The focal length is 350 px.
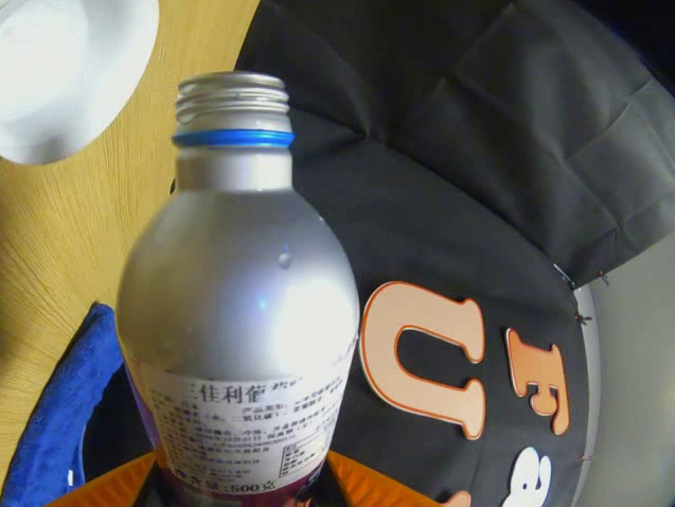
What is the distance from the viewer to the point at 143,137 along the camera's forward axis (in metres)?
0.27

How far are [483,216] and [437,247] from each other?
23.5 cm

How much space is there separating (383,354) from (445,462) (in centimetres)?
25.4

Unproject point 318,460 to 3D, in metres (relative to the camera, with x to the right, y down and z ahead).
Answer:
(-0.002, 0.077, 0.095)

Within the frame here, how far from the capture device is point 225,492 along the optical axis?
7.7 cm

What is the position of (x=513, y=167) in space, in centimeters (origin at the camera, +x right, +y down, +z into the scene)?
(44.5, -25.0, 74.2)

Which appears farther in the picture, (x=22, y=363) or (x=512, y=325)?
(x=512, y=325)

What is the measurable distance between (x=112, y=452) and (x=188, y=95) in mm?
483

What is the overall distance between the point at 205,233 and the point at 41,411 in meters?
0.33

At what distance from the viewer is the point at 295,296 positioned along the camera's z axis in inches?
2.76

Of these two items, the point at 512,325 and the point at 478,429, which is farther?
the point at 512,325

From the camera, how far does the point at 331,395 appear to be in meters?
0.08

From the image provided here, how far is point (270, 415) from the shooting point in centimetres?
7.0

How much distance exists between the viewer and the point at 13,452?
15.9 cm

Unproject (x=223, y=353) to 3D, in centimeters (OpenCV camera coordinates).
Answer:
(-2.2, 2.3, 6.3)

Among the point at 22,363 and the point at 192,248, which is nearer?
the point at 192,248

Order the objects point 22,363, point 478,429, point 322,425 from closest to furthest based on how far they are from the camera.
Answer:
1. point 322,425
2. point 22,363
3. point 478,429

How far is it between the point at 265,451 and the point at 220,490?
0.091 feet

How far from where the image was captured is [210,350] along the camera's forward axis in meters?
0.06

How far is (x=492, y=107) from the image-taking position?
0.61m

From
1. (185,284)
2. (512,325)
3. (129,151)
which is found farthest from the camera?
(512,325)

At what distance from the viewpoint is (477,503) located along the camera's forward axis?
45.6cm
